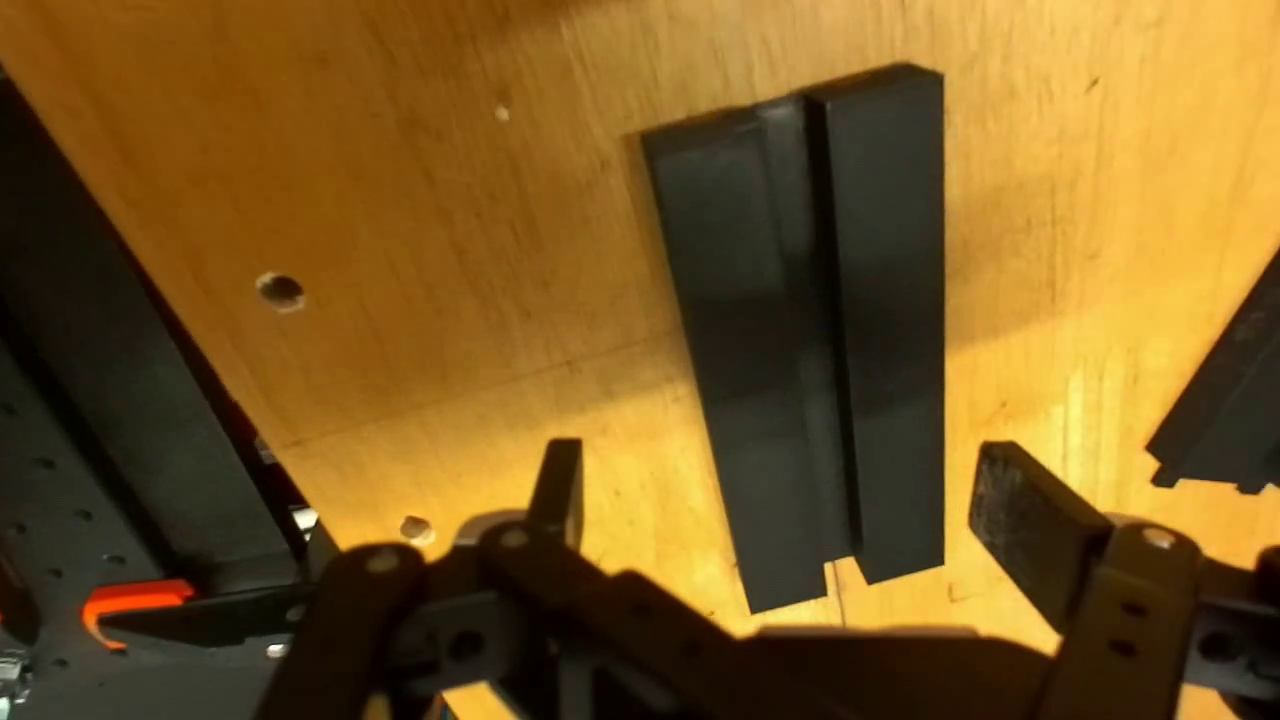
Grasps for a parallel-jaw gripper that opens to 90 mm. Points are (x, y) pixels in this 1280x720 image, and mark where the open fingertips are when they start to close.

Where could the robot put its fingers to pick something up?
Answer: [[660, 425], [962, 343]]

